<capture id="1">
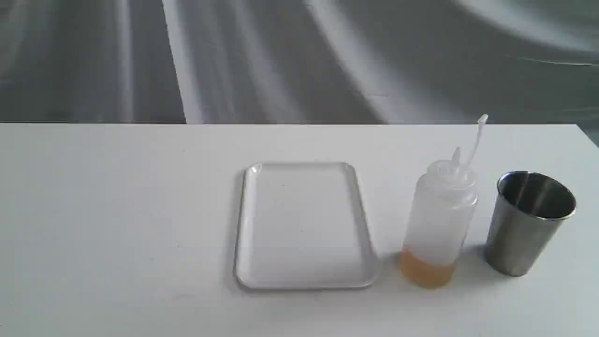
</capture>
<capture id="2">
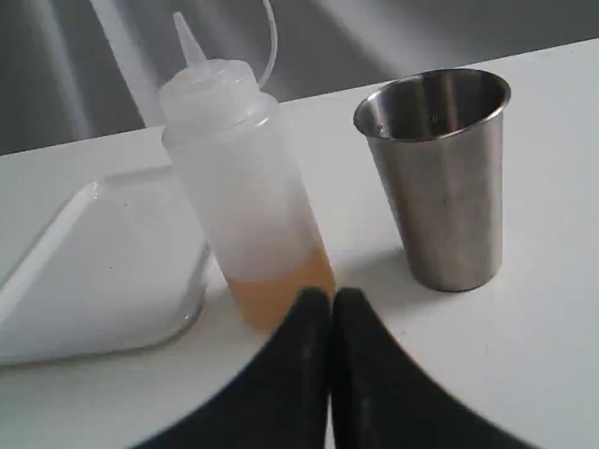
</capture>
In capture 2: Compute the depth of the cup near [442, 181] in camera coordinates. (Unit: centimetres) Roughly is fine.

30 centimetres

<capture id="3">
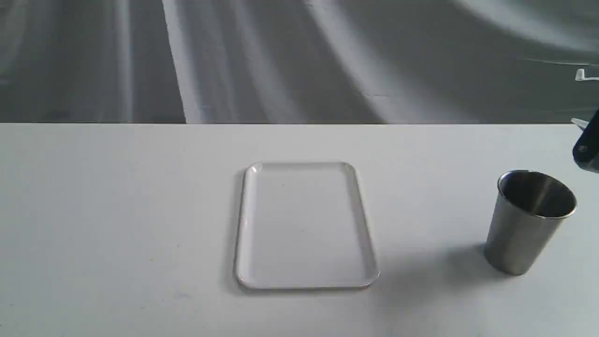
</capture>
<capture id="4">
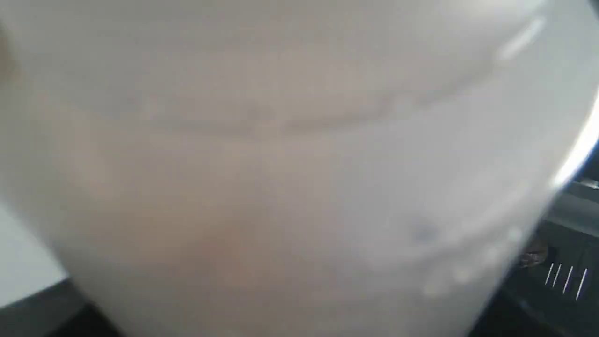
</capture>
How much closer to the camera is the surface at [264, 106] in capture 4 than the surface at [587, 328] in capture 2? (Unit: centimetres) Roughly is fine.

8 centimetres

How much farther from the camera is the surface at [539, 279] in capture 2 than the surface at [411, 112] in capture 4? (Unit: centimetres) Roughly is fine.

11 centimetres

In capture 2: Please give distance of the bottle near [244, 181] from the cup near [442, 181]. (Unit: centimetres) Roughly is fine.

11 centimetres

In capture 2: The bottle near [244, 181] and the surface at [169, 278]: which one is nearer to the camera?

The bottle near [244, 181]

